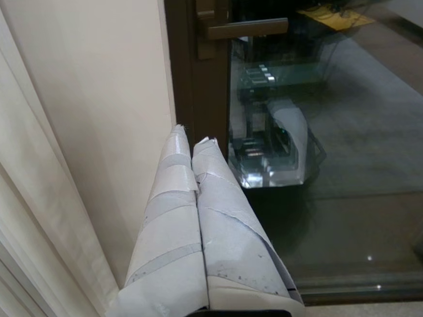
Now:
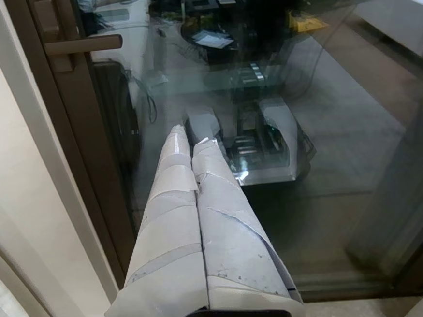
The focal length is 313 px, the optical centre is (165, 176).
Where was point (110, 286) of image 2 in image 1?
hidden
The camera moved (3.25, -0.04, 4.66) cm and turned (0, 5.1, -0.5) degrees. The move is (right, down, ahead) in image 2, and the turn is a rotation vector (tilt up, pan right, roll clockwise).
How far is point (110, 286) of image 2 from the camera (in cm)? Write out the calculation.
Match in image 1: hidden, so can't triangulate
Depth by eye ≈ 91.6 cm
